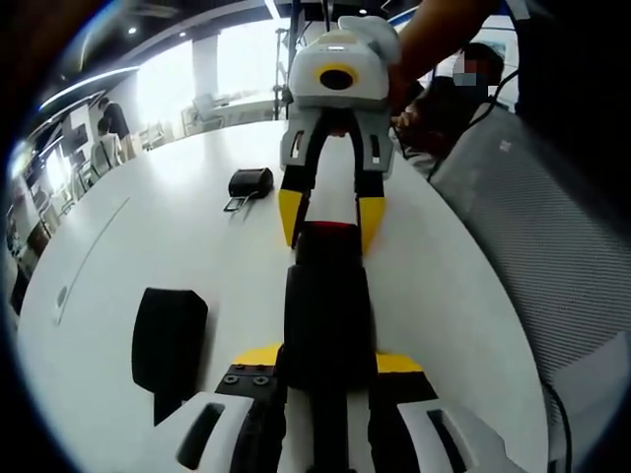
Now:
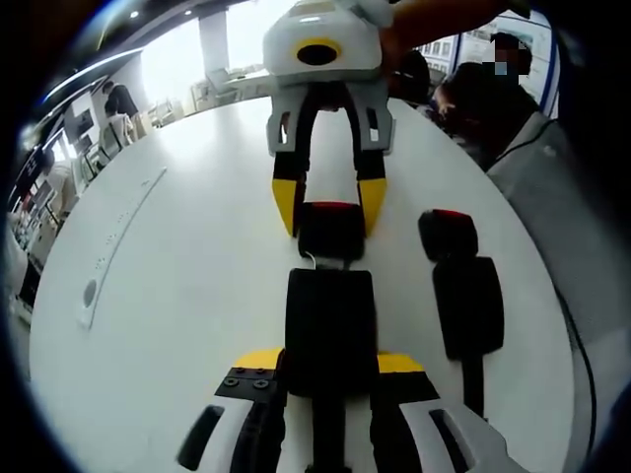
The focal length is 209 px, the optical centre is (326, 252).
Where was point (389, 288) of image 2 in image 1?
[242, 306]
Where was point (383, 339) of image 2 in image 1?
[222, 353]
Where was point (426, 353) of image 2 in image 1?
hidden
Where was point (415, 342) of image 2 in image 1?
hidden
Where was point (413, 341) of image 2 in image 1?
hidden
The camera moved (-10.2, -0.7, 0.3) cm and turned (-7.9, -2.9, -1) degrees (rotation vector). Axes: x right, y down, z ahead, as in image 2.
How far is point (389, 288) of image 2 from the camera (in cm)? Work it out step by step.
Same point in image 1: (242, 306)
Lens distortion: too large to triangulate
Depth ≈ 14.7 cm
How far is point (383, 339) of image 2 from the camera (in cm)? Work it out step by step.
Same point in image 1: (222, 353)
Lens distortion: too large to triangulate
Depth ≈ 12.5 cm
